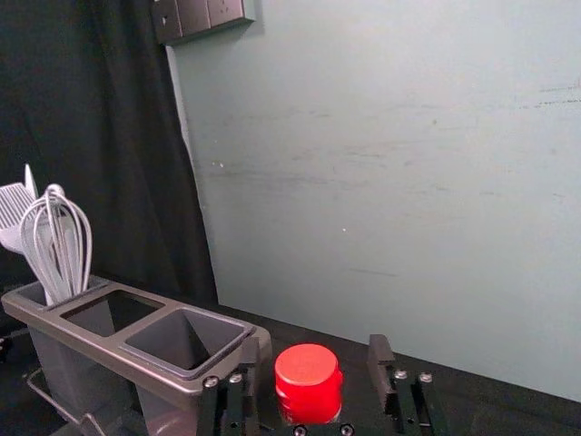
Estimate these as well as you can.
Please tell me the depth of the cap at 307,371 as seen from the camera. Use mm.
162
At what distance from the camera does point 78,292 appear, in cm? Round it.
27
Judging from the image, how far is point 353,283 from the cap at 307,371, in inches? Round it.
25
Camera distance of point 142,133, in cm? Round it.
86
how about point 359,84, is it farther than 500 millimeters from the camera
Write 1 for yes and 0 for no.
1
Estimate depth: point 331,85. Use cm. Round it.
68
